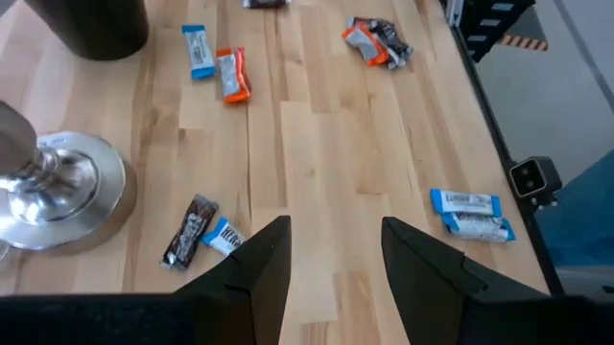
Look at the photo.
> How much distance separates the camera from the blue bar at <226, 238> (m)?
0.333 m
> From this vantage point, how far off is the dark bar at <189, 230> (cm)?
33.1 cm
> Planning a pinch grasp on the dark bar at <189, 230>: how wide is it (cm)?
2.4 cm
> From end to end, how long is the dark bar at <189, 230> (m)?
0.078 m
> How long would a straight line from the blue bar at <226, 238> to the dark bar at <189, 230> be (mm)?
41 mm
